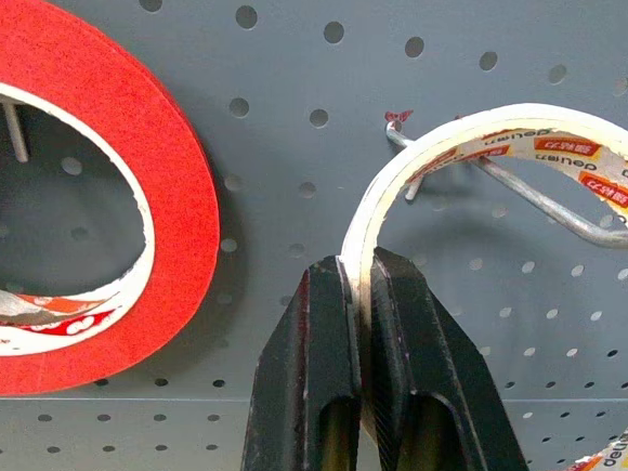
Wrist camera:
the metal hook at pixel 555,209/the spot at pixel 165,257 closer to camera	the metal hook at pixel 555,209
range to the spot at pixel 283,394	6.1 centimeters
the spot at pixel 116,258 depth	13.9 centimeters
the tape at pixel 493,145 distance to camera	9.9 centimeters
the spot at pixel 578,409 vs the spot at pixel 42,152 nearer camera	the spot at pixel 42,152
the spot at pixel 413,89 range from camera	12.7 centimeters
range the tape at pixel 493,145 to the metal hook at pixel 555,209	2.0 centimeters
